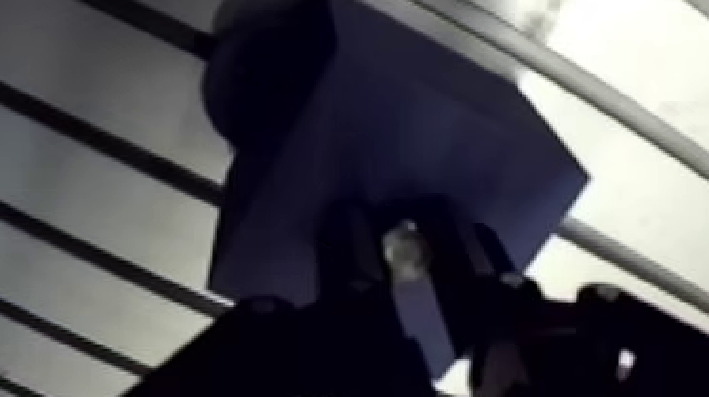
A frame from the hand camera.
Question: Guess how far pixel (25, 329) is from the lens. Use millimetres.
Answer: About 297 mm.

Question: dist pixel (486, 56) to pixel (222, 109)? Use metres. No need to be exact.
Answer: I'd say 0.09 m.

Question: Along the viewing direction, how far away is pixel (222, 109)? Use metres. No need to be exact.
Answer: Roughly 0.23 m from the viewpoint.

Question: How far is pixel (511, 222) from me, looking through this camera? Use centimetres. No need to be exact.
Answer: I'd say 19 cm.

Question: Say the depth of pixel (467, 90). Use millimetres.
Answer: About 190 mm.

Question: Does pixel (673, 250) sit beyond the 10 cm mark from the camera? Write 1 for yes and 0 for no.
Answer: 1

